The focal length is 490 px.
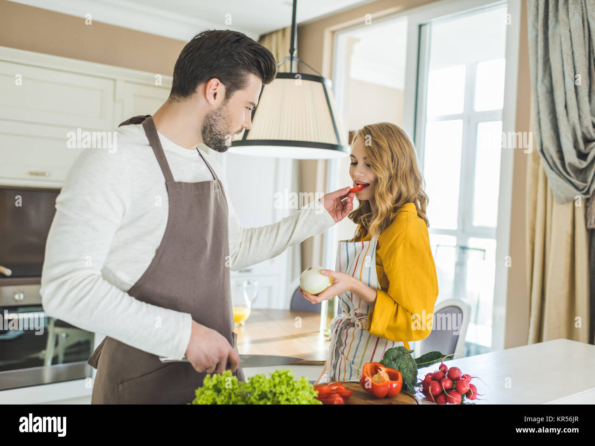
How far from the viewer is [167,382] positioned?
3.70 feet

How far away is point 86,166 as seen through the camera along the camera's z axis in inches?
37.9

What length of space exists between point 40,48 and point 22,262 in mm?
1479

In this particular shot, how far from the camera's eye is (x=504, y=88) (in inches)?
107

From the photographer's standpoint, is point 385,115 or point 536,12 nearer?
point 536,12

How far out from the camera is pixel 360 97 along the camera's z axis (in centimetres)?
552

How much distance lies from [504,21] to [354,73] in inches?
107

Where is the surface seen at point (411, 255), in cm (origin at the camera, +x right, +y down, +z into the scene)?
(34, 10, 148)

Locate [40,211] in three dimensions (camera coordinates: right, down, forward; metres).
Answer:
(-1.79, -0.08, 3.39)

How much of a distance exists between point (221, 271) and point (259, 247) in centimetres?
29

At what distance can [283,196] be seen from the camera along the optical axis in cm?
406

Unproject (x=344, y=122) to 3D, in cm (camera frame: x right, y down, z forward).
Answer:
(40, -85, 410)

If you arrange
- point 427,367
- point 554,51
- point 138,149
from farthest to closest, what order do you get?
point 554,51
point 427,367
point 138,149

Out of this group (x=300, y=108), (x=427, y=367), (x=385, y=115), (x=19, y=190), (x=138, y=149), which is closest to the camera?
(x=138, y=149)

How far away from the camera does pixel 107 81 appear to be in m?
3.30

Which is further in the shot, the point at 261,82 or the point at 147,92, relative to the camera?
the point at 147,92

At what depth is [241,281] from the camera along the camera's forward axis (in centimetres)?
386

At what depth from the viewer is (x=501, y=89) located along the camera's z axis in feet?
9.09

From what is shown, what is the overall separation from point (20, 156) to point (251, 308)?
5.70 feet

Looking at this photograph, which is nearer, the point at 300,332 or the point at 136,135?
the point at 136,135

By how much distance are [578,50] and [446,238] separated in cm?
130

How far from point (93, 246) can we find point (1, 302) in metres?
2.43

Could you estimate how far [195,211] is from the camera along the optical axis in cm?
112
